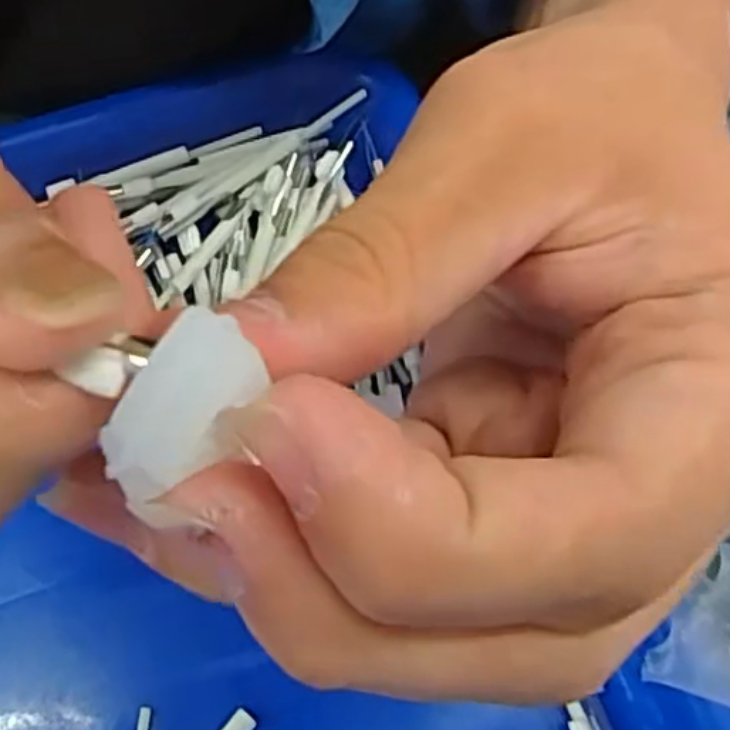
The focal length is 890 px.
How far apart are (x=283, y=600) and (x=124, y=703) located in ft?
0.44

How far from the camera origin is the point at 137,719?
0.20m

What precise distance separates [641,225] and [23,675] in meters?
0.17

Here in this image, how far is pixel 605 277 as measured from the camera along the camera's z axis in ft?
0.42

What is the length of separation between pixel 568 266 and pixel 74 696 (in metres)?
0.15

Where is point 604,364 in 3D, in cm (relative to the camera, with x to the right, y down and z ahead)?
(3.0, 0.0, 11.9)

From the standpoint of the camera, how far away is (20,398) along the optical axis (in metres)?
0.09

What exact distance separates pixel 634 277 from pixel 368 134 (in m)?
0.14

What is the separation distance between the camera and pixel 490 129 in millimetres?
122

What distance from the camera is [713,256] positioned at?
4.81 inches

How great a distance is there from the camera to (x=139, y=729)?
0.665ft

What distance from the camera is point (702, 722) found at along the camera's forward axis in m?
0.20

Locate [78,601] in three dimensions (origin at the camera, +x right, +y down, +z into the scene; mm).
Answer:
(-71, 59, 213)

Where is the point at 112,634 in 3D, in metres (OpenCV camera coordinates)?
(-0.062, 0.066, 0.211)

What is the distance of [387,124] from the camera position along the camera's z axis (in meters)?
0.25

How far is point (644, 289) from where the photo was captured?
0.12 m

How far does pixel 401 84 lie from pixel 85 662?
175 mm
